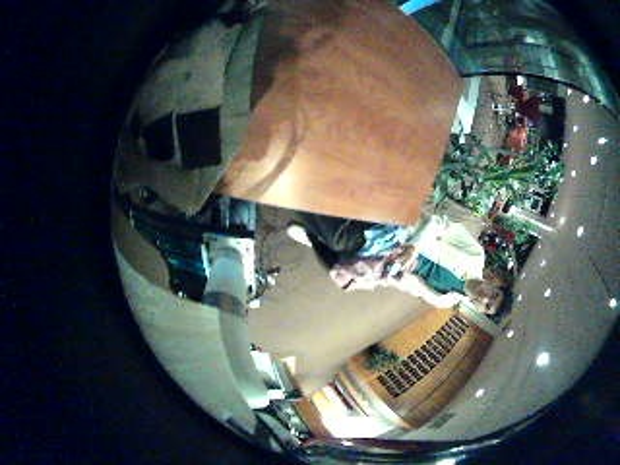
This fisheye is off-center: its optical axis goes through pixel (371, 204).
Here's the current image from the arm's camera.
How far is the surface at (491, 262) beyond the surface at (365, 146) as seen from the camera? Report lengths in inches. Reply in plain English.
I'd say 169.8 in.
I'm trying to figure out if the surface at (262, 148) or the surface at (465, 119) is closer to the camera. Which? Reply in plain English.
Looks like the surface at (262, 148).
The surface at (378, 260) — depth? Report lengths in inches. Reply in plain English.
It's roughly 23.9 in from the lens.
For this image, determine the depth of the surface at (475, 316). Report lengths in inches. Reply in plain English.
129.5 in or so.
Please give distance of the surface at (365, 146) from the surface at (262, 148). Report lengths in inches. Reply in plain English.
Straight line: 7.8 in.
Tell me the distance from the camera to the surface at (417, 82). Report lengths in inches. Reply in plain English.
The camera is 12.1 in from the surface at (417, 82).
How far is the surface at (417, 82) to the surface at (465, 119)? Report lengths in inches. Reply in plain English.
~37.4 in
